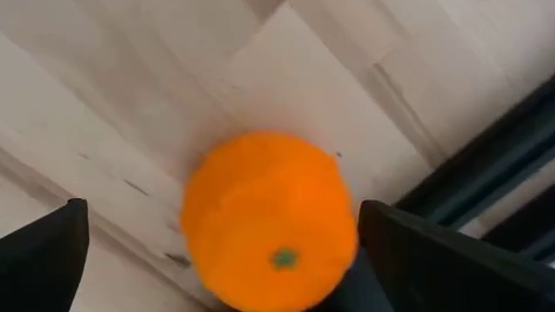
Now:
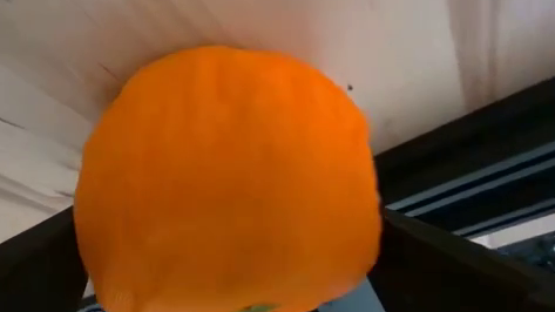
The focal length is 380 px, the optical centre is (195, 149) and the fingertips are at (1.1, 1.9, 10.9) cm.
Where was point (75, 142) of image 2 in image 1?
[177, 206]
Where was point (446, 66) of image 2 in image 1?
[398, 138]
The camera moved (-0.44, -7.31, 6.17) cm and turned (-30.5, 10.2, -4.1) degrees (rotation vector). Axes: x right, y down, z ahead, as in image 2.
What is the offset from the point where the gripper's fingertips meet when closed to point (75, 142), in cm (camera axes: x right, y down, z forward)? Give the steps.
In image 1: (177, 206)
Lens distortion: small
With the camera's turn undone = (177, 206) rotated by (30.5, -10.2, 4.1) degrees = (106, -10)
Disparity in y = -10 - 142 = -152 px
Pixels from centre = -10 - 149 = -159 px
Depth = (focal length · move down - pixels from centre · move ahead) / disparity = (380 · (-7.31) - (-159) · 6.17) / (-152) = (-2777.8 - (-981.03)) / (-152) = -1796.77 / (-152) = 11.8 cm
Right of the camera = (x - centre x) · depth / focal length = (75 - 195) · 11.8 / 380 = -3.7 cm
Down from the camera = (y - centre y) · depth / focal length = (142 - 149) · 11.8 / 380 = -0.2 cm
From the fingertips = (right, down, depth) - fingertips = (-3.7, -0.2, 11.8) - (1.1, 1.9, 10.9) = (-4.8, -2.1, 0.9) cm
Between the fingers? no
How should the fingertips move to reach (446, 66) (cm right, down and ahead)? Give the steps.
In image 1: (398, 138)
Lens distortion: small
With the camera's turn undone = (398, 138) rotated by (30.5, -10.2, 4.1) degrees = (349, -65)
Disparity in y = -65 - 66 = -131 px
Pixels from centre = -65 - 149 = -214 px
Depth = (focal length · move down - pixels from centre · move ahead) / disparity = (380 · (-7.31) - (-214) · 6.17) / (-131) = (-2777.8 - (-1320.38)) / (-131) = -1457.42 / (-131) = 11.1 cm
Right of the camera = (x - centre x) · depth / focal length = (446 - 195) · 11.1 / 380 = 7.3 cm
Down from the camera = (y - centre y) · depth / focal length = (66 - 149) · 11.1 / 380 = -2.4 cm
From the fingertips = (right, down, depth) - fingertips = (7.3, -2.4, 11.1) - (1.1, 1.9, 10.9) = (6.2, -4.3, 0.2) cm
Between the fingers? no
